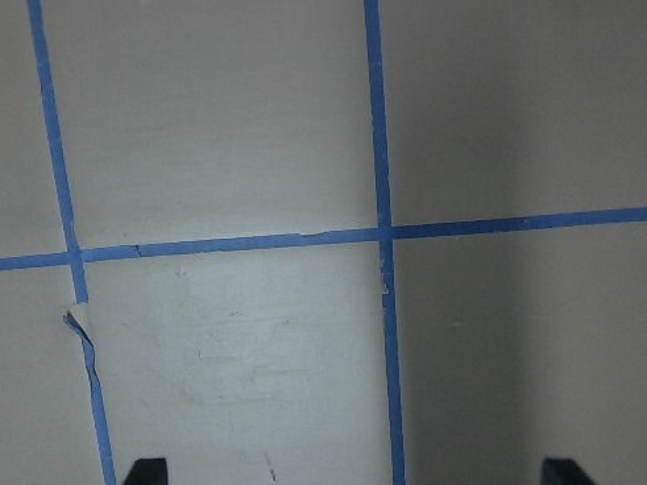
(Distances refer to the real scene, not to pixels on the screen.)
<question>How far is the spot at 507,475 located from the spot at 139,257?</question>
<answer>340 millimetres</answer>
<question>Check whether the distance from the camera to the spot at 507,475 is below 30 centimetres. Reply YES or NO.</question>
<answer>NO</answer>
